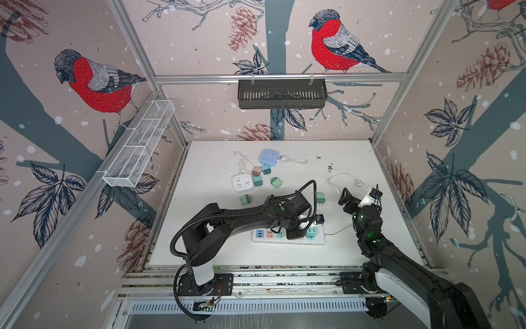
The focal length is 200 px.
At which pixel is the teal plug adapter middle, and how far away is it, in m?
(258, 181), 1.024 m
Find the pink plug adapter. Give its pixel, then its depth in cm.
(257, 170), 108.0 cm
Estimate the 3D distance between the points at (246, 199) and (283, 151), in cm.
39.1
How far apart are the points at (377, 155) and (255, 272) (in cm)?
96.2
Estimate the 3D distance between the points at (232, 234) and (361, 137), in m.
1.08
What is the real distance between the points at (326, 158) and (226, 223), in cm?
82.0
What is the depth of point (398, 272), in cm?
54.5
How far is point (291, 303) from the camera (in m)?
0.71
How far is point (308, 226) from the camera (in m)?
0.70
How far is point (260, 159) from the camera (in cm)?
112.5
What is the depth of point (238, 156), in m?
1.14
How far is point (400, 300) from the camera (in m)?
0.55
